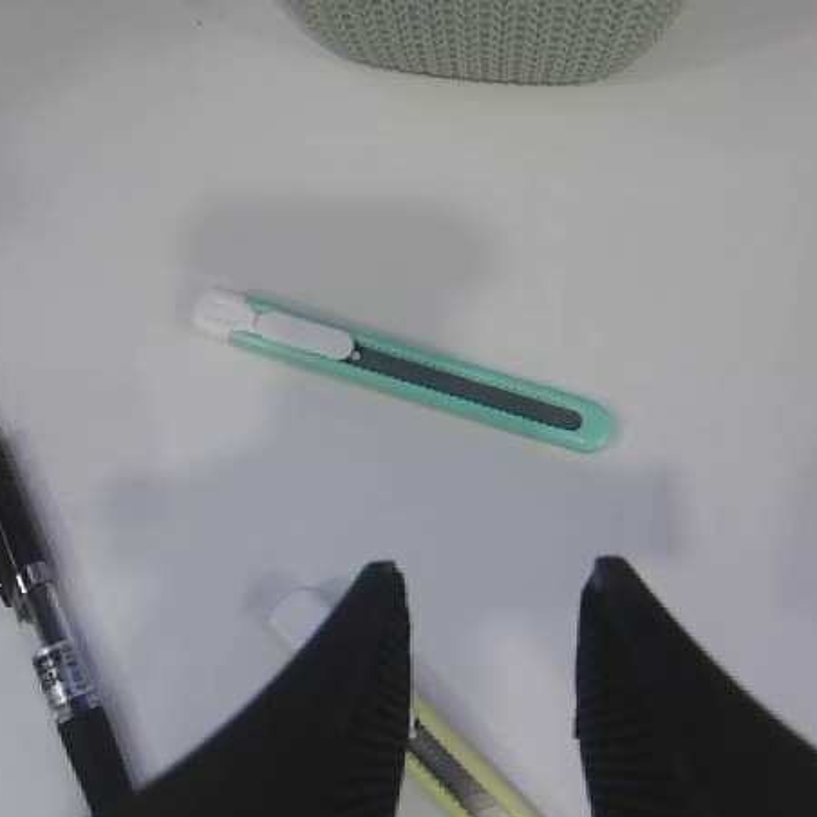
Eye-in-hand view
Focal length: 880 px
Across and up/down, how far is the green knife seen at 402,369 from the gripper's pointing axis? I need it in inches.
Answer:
To line the gripper up with the green knife seen at 402,369 in its own frame, it should move 0.9 inches to the left and 1.1 inches down.
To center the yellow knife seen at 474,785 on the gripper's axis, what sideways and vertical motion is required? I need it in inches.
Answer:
Aligning the claw with the yellow knife seen at 474,785 in the gripper frame takes 0.1 inches to the left and 4.5 inches down.
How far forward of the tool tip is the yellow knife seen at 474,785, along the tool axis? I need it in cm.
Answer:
To be level with the yellow knife seen at 474,785, the gripper must still advance 6.9 centimetres.
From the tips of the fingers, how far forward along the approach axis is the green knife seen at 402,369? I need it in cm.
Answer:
The forward offset of the green knife seen at 402,369 from the gripper's fingertips along the gripper's axis is 14.3 centimetres.
